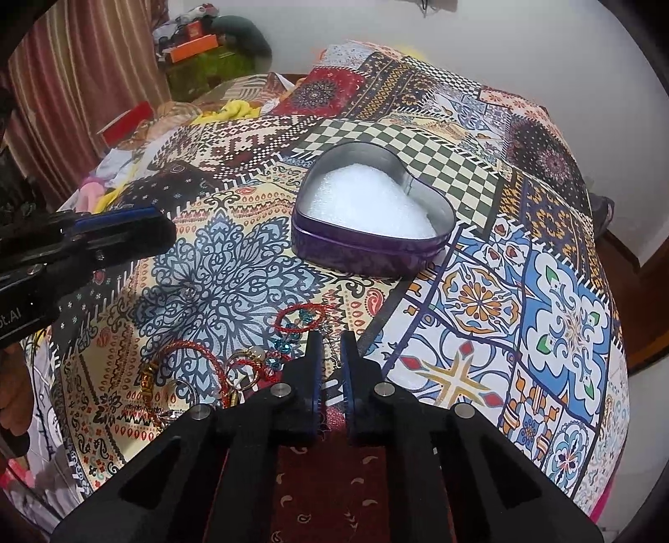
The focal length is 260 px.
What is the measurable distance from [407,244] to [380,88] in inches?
21.02

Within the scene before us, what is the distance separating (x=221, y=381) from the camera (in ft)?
0.375

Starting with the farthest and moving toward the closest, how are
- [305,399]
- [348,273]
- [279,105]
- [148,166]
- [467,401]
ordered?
1. [279,105]
2. [148,166]
3. [348,273]
4. [467,401]
5. [305,399]

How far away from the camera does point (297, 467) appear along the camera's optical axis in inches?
3.42

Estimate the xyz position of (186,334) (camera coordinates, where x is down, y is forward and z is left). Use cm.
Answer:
(3.3, 13.0, 7.9)

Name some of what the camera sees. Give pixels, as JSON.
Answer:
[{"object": "red braided bracelet", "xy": [188, 355]}]

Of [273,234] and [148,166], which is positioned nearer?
[273,234]

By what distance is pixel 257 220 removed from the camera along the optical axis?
178 mm

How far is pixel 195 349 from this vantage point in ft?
0.404

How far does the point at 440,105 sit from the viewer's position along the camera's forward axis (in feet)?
1.392

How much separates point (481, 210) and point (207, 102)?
44.05 inches

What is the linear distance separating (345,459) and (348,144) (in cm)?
19.1

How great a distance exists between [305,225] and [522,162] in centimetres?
54.2

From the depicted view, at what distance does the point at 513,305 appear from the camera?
0.458ft

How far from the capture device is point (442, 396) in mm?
101

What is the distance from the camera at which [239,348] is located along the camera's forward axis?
123 mm

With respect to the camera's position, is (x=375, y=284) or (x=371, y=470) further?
(x=375, y=284)

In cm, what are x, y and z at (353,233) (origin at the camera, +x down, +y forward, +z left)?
(-2.1, 12.6, -1.3)
